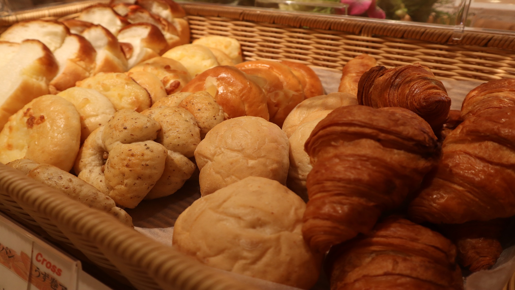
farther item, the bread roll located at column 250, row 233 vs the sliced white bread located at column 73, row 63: the sliced white bread
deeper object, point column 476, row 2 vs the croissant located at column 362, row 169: point column 476, row 2
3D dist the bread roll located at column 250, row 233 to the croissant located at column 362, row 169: 7.2 cm
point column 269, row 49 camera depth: 63.5 cm
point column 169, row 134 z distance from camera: 38.2 cm
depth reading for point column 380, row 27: 53.2 cm
